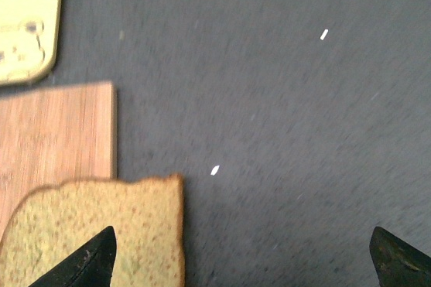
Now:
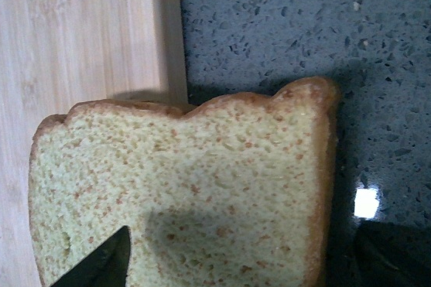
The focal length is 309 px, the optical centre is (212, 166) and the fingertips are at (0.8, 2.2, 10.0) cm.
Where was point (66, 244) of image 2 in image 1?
[40, 254]
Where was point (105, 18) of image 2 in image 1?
[80, 148]
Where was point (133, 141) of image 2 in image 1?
[104, 194]
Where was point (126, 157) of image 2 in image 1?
[98, 201]
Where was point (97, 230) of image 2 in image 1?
[71, 239]
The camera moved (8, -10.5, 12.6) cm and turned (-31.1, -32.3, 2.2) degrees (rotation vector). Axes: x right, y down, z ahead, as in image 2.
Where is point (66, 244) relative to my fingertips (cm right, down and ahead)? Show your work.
Match in image 1: (40, 254)
Lens distortion: small
Without the rotation = (40, 254) rotated by (31.1, 32.3, -2.2) degrees = (233, 80)
Disparity in x = 233 − 66 = 167 px
Pixels from centre = 233 − 212 = 21 px
Depth = (focal length × move right − pixels from centre × move ahead) ÷ disparity = (309 × 8 − 21 × 12.6) ÷ 167 = (2472 − 264.6) ÷ 167 = 2207.4 ÷ 167 = 13.2 cm
Right of the camera = (x − centre x) × depth ÷ focal length = (66 − 212) × 13.2 ÷ 309 = -6.2 cm
Down from the camera = (y − centre y) × depth ÷ focal length = (244 − 166) × 13.2 ÷ 309 = 3.3 cm
Offset = (right, down, depth) − fingertips = (-6.2, 3.3, 13.2) − (0.8, 2.2, 10.0) = (-7.0, 1.1, 3.2) cm
Would closing now pinch that exact spot? no
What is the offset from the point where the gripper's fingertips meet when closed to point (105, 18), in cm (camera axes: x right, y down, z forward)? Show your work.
Match in image 1: (80, 148)
Lens distortion: small
Without the rotation = (80, 148) rotated by (31.1, 32.3, -2.2) degrees = (255, -38)
Disparity in x = 255 − 105 = 150 px
Pixels from centre = 255 − 212 = 43 px
Depth = (focal length × move right − pixels from centre × move ahead) ÷ disparity = (309 × 8 − 43 × 12.6) ÷ 150 = (2472 − 541.8) ÷ 150 = 1930.2 ÷ 150 = 12.9 cm
Right of the camera = (x − centre x) × depth ÷ focal length = (105 − 212) × 12.9 ÷ 309 = -4.5 cm
Down from the camera = (y − centre y) × depth ÷ focal length = (18 − 166) × 12.9 ÷ 309 = -6.2 cm
Offset = (right, down, depth) − fingertips = (-4.5, -6.2, 12.9) − (0.8, 2.2, 10.0) = (-5.3, -8.4, 2.9) cm
Would closing now pinch that exact spot? no
